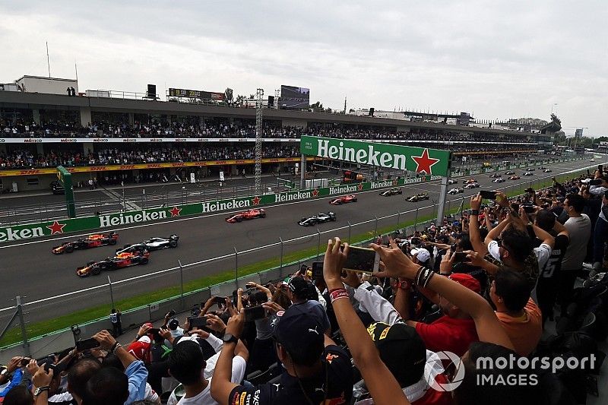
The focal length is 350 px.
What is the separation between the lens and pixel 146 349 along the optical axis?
15.1 feet

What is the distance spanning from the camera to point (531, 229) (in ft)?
17.6

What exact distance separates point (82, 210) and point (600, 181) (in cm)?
2994

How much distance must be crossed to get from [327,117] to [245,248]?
38420 mm

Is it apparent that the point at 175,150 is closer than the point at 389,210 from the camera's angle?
No

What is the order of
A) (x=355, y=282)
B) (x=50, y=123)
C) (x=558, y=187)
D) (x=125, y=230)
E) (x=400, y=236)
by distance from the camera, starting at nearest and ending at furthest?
(x=355, y=282), (x=558, y=187), (x=400, y=236), (x=125, y=230), (x=50, y=123)

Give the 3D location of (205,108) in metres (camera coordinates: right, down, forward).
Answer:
(-11.81, -11.31, 42.03)

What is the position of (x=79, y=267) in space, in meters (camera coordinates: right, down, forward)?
(-10.50, 3.06, 16.38)

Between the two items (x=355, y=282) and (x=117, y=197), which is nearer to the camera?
(x=355, y=282)

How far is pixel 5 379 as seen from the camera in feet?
13.9

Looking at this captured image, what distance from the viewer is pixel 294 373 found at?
6.79ft

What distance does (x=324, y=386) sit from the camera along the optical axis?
6.85 ft

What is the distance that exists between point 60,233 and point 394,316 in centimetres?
2206

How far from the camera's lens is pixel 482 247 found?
4.45 meters

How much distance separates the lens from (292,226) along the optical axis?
24.0 meters

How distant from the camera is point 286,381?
2066 mm

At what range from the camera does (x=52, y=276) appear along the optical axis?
1581cm

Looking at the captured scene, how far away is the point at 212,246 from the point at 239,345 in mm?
17383

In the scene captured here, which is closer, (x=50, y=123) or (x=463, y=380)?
(x=463, y=380)

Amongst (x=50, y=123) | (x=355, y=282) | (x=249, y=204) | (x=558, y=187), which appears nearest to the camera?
(x=355, y=282)

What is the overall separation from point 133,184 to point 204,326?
37025 mm

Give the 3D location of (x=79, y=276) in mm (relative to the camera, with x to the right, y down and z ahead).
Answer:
(-10084, 3310, 15727)

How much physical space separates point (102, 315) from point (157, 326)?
2266mm
